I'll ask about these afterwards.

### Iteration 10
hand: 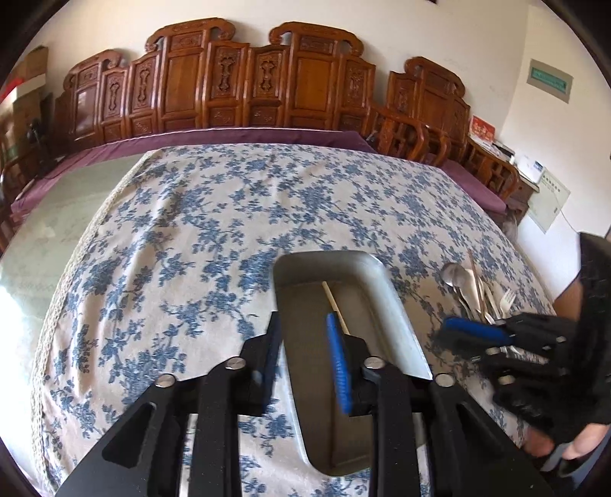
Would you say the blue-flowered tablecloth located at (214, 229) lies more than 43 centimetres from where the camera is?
No.
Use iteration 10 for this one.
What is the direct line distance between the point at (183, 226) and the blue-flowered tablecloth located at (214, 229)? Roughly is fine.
About 5 centimetres.

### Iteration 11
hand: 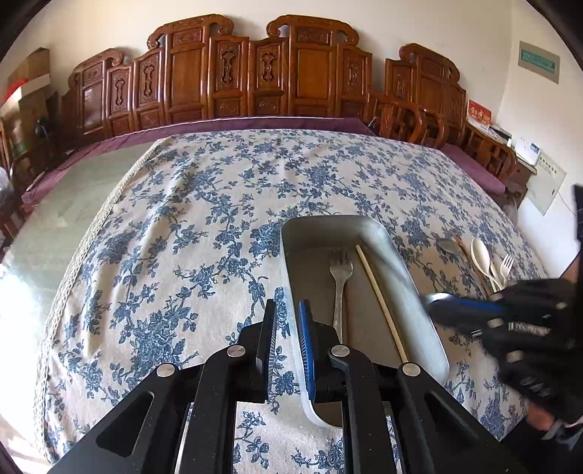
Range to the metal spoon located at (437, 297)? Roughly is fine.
About 13 centimetres.

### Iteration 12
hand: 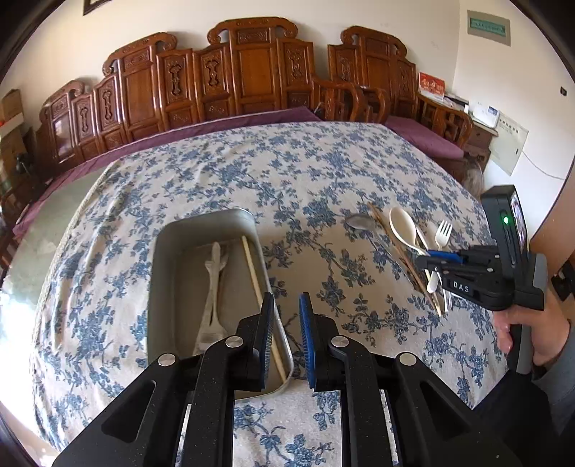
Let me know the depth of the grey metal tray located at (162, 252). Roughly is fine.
About 23 centimetres.
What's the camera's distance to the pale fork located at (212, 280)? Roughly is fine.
About 24 centimetres.
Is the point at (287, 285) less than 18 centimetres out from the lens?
No.

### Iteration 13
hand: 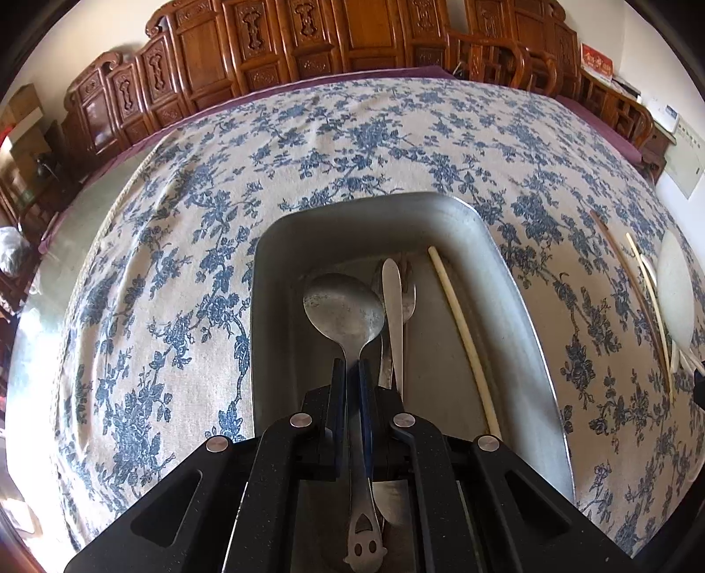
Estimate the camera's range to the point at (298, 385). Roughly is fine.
About 15 centimetres.

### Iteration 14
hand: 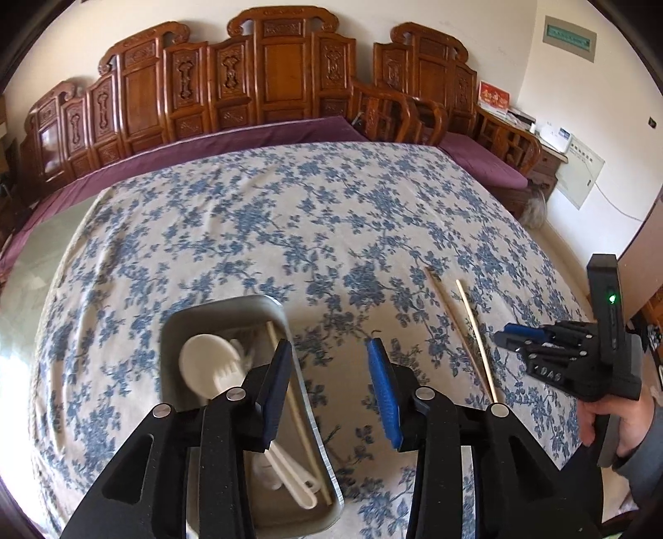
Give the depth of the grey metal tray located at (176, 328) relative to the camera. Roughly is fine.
About 21 centimetres.
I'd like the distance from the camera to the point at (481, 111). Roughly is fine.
About 108 centimetres.
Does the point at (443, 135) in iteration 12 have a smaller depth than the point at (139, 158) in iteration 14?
No.

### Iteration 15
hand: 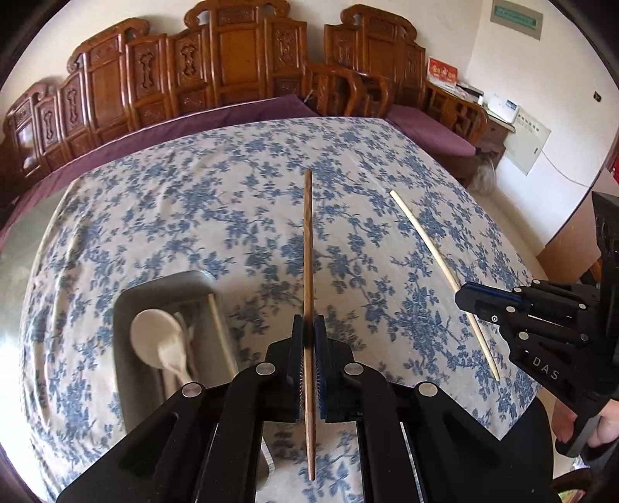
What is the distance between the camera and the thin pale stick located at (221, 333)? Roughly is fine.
About 23 centimetres.
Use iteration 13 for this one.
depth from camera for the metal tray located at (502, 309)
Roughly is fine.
About 12 centimetres.
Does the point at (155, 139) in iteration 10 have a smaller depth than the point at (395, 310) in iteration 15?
No.
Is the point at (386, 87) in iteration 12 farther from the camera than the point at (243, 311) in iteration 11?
Yes.
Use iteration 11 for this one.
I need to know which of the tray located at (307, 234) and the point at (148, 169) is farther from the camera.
The point at (148, 169).
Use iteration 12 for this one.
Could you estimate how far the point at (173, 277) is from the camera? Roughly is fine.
About 25 centimetres.
